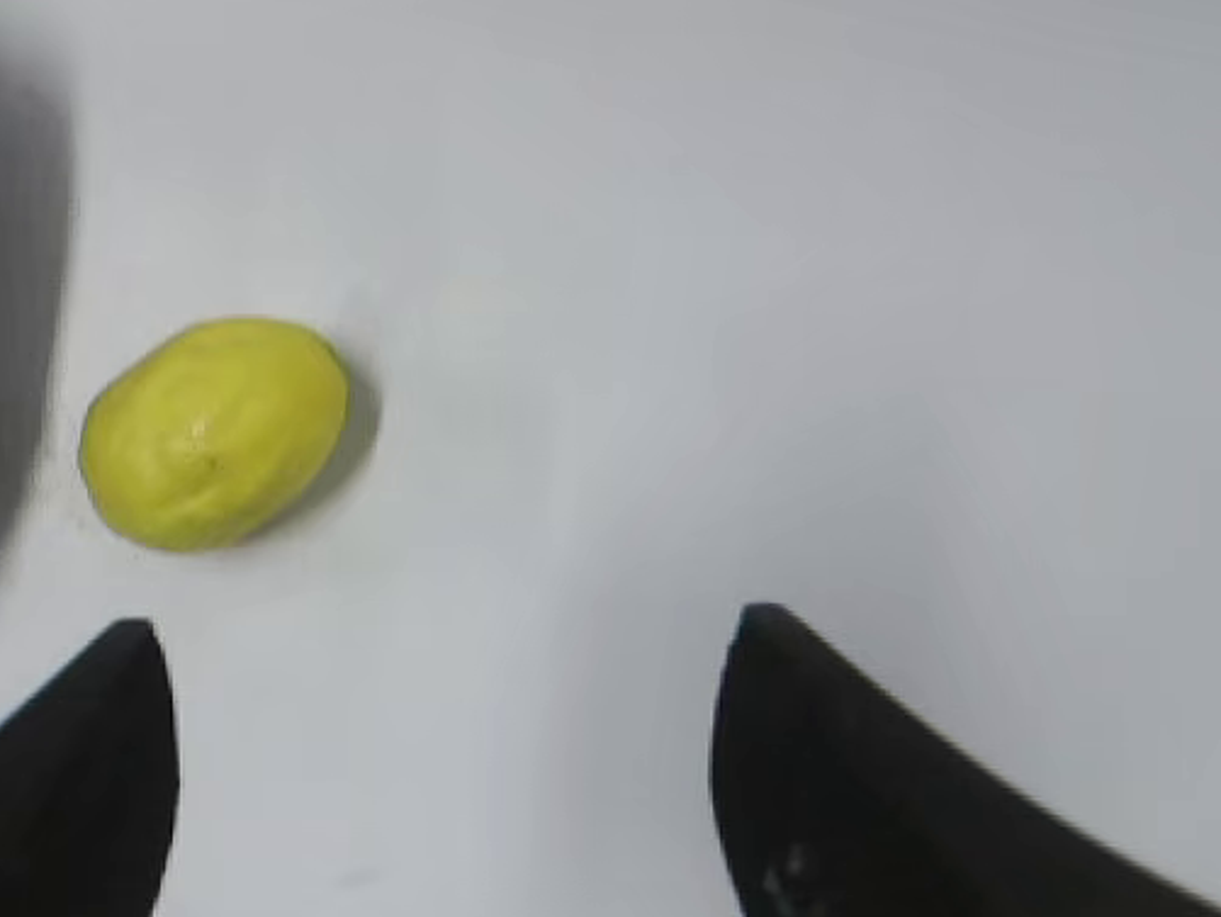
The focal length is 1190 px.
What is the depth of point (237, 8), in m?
0.383
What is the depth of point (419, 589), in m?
0.380
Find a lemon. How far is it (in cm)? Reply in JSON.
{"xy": [210, 434], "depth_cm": 32.0}
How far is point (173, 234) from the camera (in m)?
0.379
